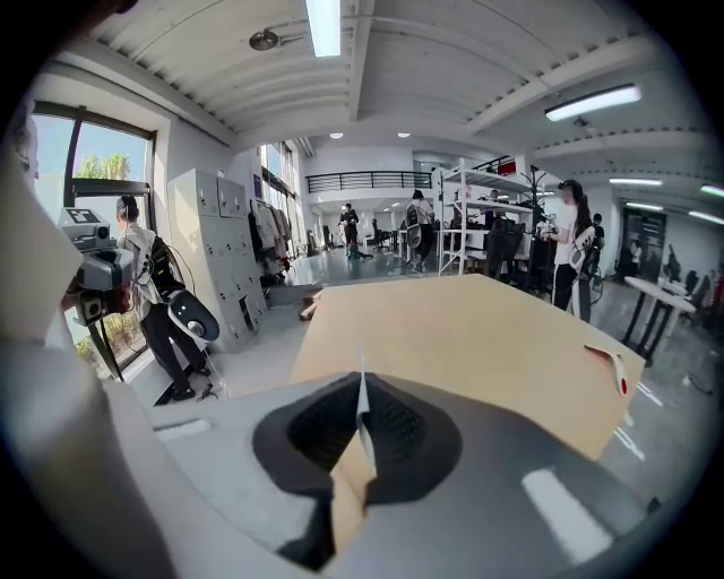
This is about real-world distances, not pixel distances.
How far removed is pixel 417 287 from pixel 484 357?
544mm

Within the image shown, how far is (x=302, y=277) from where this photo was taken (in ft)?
10.144

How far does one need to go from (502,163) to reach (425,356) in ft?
26.595

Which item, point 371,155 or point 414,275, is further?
point 371,155

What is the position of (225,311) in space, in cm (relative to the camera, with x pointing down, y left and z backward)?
(23.7, 134.8, -138.2)

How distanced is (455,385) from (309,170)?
22.014 ft

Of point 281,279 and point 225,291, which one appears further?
point 281,279

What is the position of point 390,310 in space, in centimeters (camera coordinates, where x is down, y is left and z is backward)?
(9.0, -10.3, -65.2)

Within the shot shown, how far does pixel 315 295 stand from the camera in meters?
2.486

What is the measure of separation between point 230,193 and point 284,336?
67.92 inches

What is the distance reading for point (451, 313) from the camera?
580 millimetres

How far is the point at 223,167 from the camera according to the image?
5.594ft

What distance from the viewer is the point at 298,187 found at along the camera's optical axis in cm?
504.8

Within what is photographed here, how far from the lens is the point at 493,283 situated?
0.840 meters

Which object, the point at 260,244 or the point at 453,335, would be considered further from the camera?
the point at 260,244

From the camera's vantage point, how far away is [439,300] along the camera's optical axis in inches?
27.66

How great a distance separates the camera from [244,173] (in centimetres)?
226.2

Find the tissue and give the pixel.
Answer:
(363, 406)
